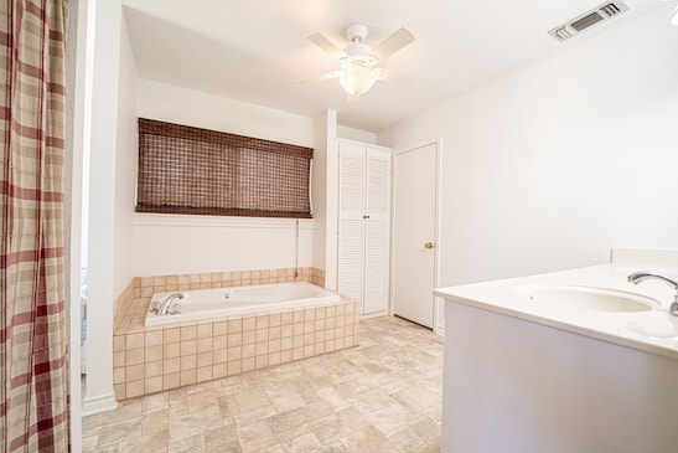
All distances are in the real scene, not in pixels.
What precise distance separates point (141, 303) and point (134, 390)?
82cm

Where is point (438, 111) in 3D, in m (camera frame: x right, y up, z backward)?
(1.09, 1.26, -2.91)

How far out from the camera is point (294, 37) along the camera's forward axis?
6.21ft

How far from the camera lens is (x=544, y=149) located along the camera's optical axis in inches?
80.8

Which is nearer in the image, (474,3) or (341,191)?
(474,3)

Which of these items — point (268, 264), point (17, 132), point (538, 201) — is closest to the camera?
point (17, 132)

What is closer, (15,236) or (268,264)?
(15,236)

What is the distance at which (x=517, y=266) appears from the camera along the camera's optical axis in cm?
223

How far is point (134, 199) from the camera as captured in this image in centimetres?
241

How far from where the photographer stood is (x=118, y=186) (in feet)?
6.04

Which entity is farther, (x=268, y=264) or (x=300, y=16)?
(x=268, y=264)

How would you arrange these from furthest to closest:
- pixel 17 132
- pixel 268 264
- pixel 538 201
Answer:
pixel 268 264 → pixel 538 201 → pixel 17 132

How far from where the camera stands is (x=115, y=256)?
1797 mm

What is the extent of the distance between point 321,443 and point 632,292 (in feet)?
5.08

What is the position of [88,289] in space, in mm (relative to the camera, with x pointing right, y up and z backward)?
(-1530, -384, -1646)

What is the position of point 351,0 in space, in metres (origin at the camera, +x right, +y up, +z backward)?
(0.07, 1.33, -1.56)

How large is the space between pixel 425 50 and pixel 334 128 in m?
1.37

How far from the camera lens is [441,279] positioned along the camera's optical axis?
2.84 m

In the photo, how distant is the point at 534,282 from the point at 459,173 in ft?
5.76

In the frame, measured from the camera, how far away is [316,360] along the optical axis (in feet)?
7.61

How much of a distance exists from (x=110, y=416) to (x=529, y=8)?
3.47m

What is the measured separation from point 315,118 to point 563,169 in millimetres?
2590

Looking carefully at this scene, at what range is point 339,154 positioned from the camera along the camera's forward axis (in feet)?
10.5
